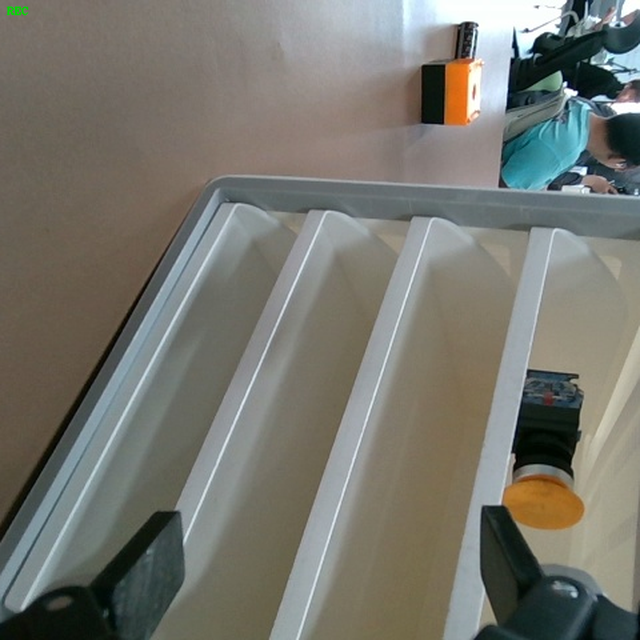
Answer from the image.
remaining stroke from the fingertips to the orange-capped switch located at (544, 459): 0.086m.
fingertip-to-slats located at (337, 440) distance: 0.072m.
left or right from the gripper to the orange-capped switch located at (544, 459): Right.
